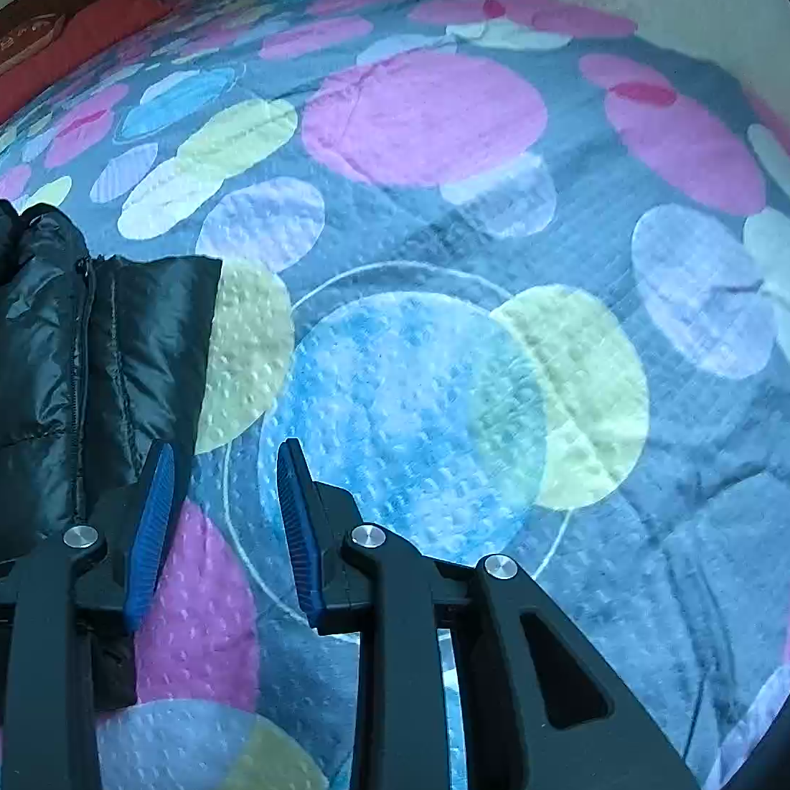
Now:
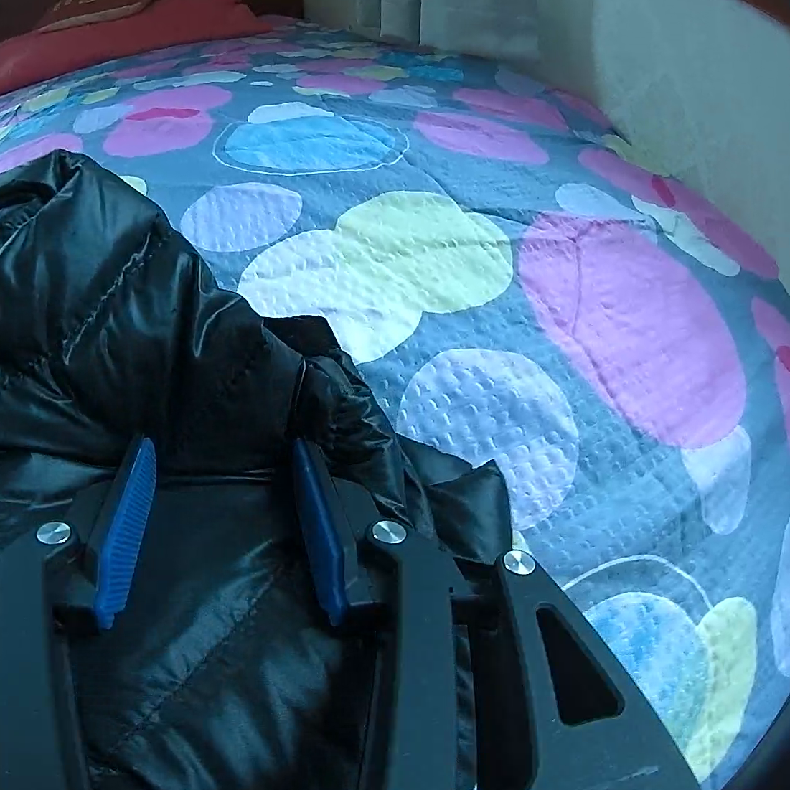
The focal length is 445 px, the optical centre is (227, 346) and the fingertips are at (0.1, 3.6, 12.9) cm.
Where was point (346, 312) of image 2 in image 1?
[176, 200]
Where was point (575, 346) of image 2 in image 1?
[335, 155]
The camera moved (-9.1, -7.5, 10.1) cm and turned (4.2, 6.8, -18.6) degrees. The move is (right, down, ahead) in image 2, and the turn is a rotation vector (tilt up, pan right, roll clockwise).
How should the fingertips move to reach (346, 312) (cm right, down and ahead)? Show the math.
Match in image 1: (176, 200)
Lens distortion: small
Corrected for the turn = (176, 200) rotated by (-4.2, -6.8, 18.6) degrees = (168, 216)
Parallax in x = 168 - 346 = -178 px
Pixels from centre = 168 - 227 = -59 px
Depth = (focal length × move right - pixels from centre × move ahead) / parallax = (445 × (-9.1) - (-59) × 10.1) / (-178) = (-4049.5 - (-595.9)) / (-178) = -3453.6 / (-178) = 19.4 cm
Right of the camera ≈ 5.4 cm
Down from the camera ≈ -1.5 cm
From the fingertips = (right, down, depth) - fingertips = (5.4, -1.5, 19.4) - (0.1, 3.6, 12.9) = (5.3, -5.1, 6.5) cm
Is that point where the fingertips would close? no
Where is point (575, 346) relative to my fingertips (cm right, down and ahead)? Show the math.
Match in image 1: (335, 155)
Lens distortion: too large to triangulate
Depth by eye ≈ 15.4 cm
Right of the camera ≈ 15.7 cm
Down from the camera ≈ 0.0 cm
From the fingertips = (right, down, depth) - fingertips = (15.7, 0.0, 15.4) - (0.1, 3.6, 12.9) = (15.6, -3.6, 2.5) cm
Is that point where the fingertips would close? no
